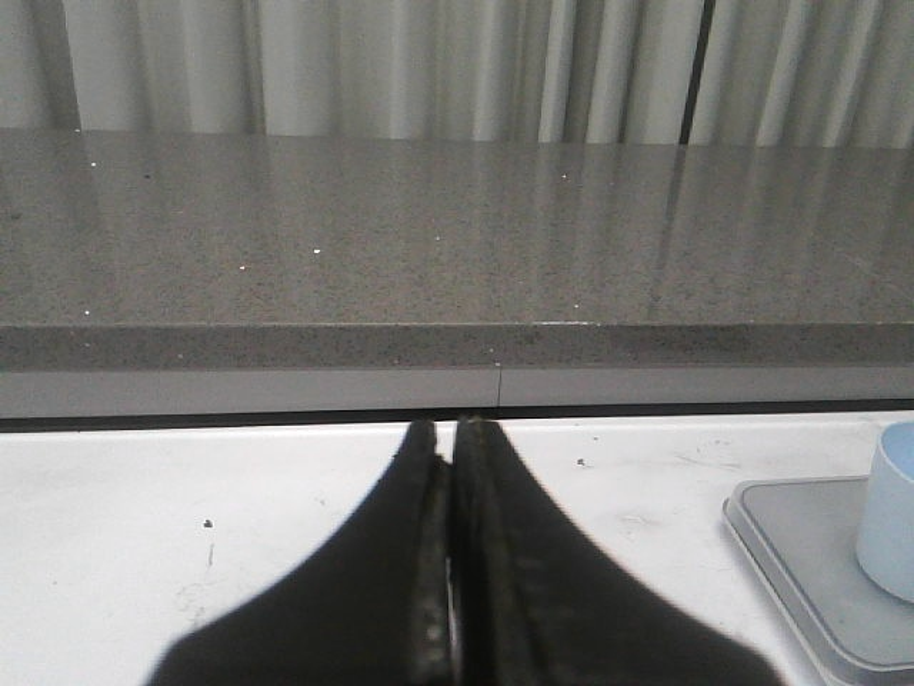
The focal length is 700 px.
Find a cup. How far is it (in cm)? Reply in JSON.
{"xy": [887, 528], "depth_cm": 38.4}
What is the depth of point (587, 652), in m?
0.059
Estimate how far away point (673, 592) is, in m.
0.442
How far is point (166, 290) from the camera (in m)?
0.586
